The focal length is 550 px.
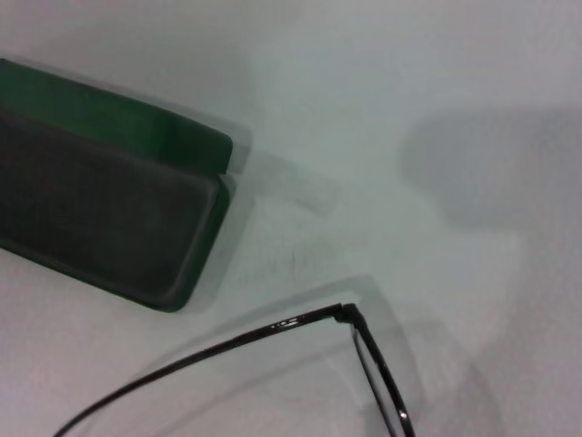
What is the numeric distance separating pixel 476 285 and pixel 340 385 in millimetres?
76

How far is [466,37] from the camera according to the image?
0.28 meters

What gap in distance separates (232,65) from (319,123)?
0.199ft

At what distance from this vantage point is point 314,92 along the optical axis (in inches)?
11.41

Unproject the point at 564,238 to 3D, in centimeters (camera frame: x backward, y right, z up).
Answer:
(-25.1, 12.0, -0.9)

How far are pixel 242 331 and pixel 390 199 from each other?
9.4 cm

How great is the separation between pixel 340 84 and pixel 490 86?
0.07 metres

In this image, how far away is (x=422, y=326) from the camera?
246mm

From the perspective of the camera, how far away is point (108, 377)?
0.26 metres

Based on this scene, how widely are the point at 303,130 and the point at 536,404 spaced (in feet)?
0.54

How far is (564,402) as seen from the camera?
233 mm

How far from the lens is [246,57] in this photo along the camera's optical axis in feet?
0.99

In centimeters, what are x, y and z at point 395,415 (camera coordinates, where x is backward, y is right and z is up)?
(-24.0, 4.2, -8.5)

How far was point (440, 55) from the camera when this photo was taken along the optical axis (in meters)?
0.28

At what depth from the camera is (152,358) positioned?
25.7cm

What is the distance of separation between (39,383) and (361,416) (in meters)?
0.15

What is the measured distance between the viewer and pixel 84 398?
0.26m

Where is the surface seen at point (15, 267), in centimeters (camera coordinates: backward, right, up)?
(-27.8, -14.1, -2.4)
